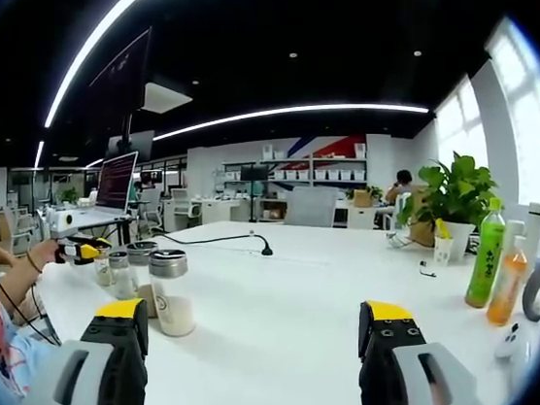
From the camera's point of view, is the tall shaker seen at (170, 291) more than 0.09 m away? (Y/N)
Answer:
Y
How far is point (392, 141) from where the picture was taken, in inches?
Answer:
173.8 in
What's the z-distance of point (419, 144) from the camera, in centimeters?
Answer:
385.3 cm
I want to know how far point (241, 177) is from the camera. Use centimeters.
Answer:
415.1 cm
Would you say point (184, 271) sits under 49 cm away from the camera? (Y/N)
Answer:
Y
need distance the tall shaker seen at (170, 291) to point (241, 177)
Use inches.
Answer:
157.9 in
